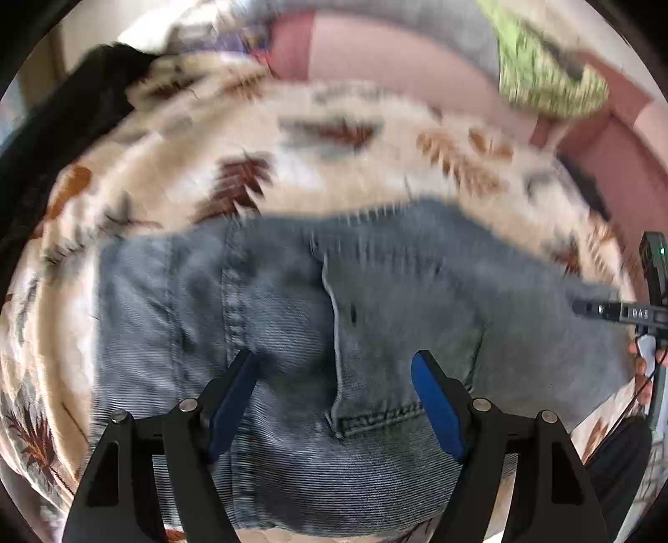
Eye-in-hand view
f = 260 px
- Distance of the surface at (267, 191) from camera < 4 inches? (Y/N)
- N
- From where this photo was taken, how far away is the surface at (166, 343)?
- 4.5 inches
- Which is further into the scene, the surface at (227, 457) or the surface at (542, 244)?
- the surface at (542, 244)
